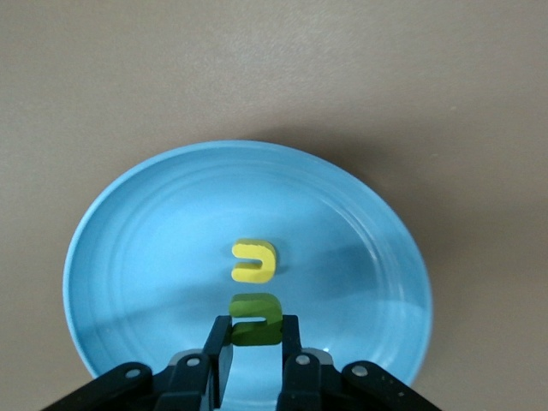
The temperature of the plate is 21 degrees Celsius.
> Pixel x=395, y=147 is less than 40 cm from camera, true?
yes
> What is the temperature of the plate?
21 degrees Celsius.
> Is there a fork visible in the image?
No, there is not.
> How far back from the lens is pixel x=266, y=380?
21.0 cm
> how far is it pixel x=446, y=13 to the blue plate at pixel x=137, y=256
20.0 cm
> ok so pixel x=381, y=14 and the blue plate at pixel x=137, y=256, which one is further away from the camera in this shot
the blue plate at pixel x=137, y=256
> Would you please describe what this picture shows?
A black two-fingered gripper is positioned with a green curved, number-like piece at its fingertips, above a round blue plate on which a similar yellow piece is visible, all against a plain beige surface.
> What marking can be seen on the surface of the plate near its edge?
Faint concentric rings run around the plate just inside its rim.
